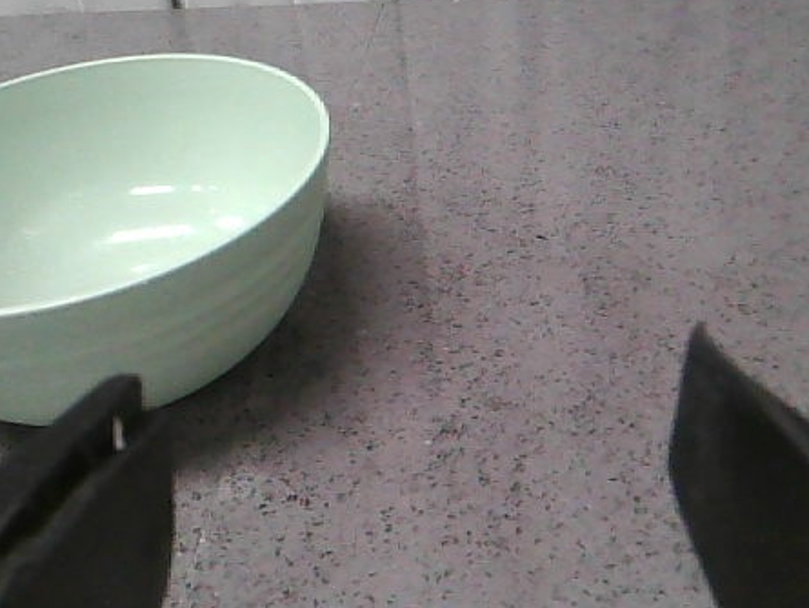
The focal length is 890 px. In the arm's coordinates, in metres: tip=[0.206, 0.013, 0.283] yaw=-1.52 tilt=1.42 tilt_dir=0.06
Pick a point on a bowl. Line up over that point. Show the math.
Bowl: pixel (79, 224)
Going straight down, the gripper lands: below the image
Offset right in the image ≈ -0.175 m
Offset up in the image ≈ 0.291 m
Image right, in the arm's axes = (cos(yaw), sin(yaw)) = (cos(-1.52), sin(-1.52)) = (0.051, -0.999)
Image up, in the arm's axes = (-sin(yaw), cos(yaw)) = (0.999, 0.051)
Move = offset right × image right + offset up × image up = -0.175 × (0.051, -0.999) + 0.291 × (0.999, 0.051) = (0.282, 0.190) m
New position = tip + move = (0.206, 0.013) + (0.282, 0.190) = (0.488, 0.203) m
Length of the move = √(0.282² + 0.190²) = 0.340 m
Already lined up (within 0.02 m)? 0.340 ≥ 0.02, so no
